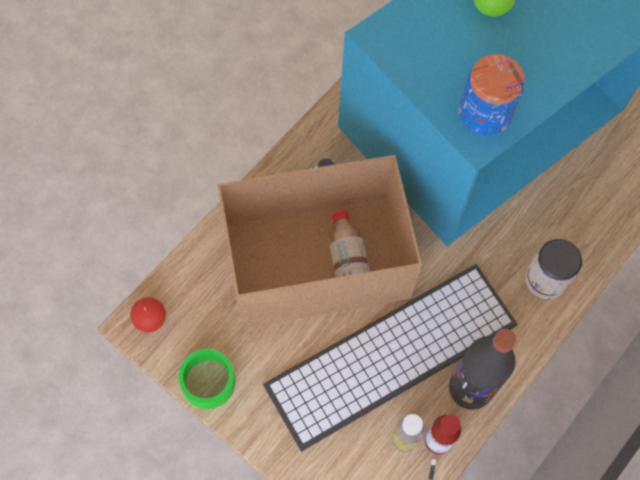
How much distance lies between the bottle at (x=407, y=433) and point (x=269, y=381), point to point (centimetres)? 26 cm.
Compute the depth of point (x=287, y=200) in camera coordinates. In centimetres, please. 169 cm.
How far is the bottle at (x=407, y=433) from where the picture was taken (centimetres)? 150 cm.
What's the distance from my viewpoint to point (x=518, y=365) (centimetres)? 166 cm.
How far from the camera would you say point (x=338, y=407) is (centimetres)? 161 cm.
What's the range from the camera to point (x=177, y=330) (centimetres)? 167 cm.
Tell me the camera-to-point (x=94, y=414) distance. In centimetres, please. 238 cm.
